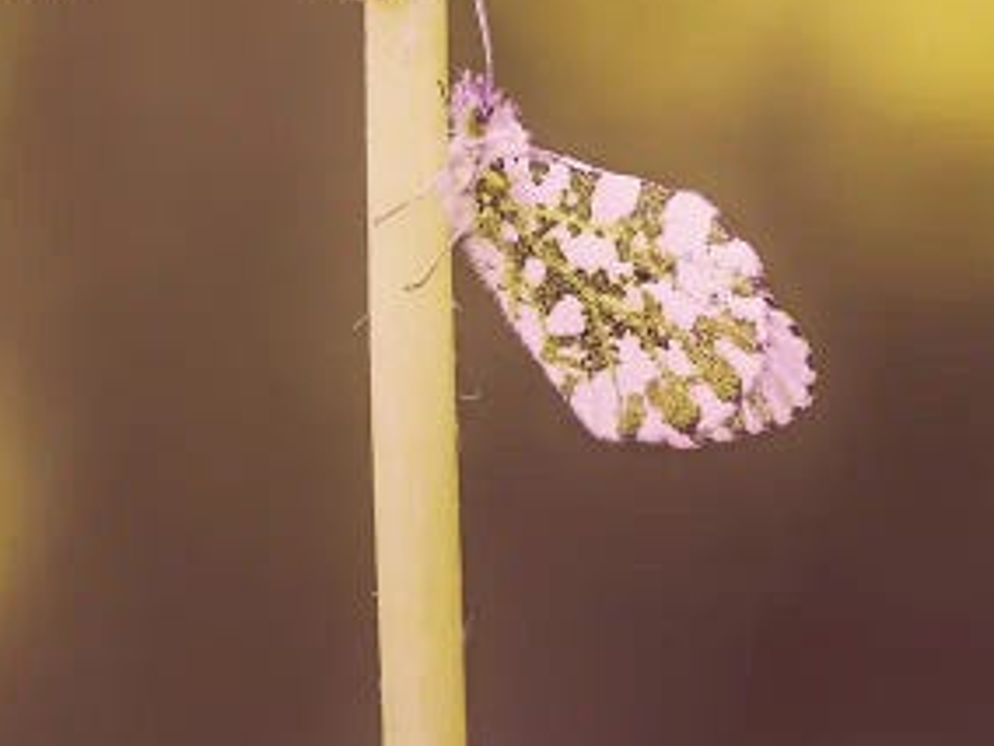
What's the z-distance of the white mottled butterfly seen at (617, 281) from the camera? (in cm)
18.2cm
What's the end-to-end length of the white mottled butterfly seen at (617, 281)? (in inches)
0.9in
